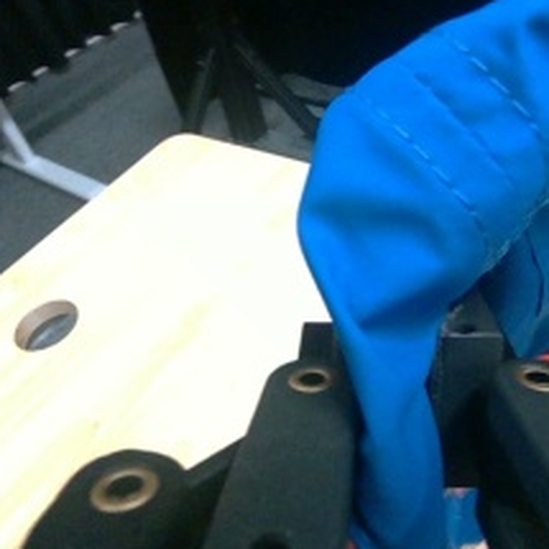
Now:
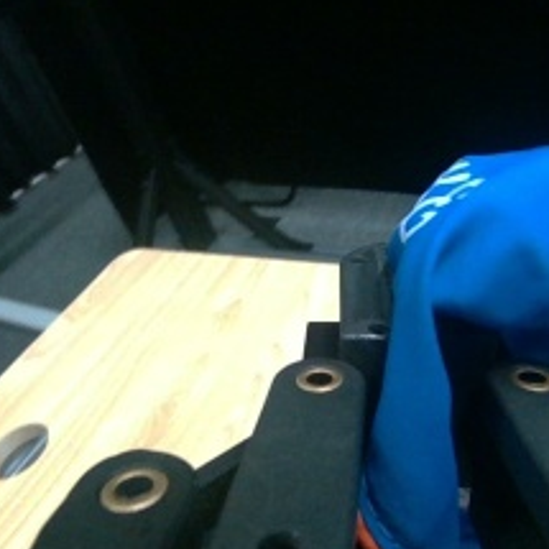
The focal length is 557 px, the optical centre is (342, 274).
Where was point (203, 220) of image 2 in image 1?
[255, 111]
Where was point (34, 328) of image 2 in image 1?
[77, 194]
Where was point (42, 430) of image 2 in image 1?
[72, 308]
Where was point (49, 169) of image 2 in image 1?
[106, 32]
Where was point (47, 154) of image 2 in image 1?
[105, 15]
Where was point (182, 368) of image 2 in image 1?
[221, 271]
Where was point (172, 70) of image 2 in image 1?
out of view
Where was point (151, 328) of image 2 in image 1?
[194, 221]
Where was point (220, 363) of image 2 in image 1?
[261, 272]
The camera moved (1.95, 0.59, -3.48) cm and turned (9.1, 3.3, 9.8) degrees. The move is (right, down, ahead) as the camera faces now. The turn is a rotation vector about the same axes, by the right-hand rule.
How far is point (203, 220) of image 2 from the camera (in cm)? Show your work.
In image 1: (255, 111)
Lens distortion: small
With the camera's turn undone = (255, 111) rotated by (-9.1, -3.3, -9.8) degrees = (206, 221)
Shift in x = 206 - 203 = 3 px, too small to triangulate
Estimated depth ≈ 165.4 cm
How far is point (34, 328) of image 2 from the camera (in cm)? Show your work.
In image 1: (77, 194)
Lens distortion: small
With the camera's turn undone = (77, 194) rotated by (-9.1, -3.3, -9.8) degrees = (35, 332)
Shift in y = 332 - 328 = 4 px, too small to triangulate
Estimated depth ≈ 153.7 cm
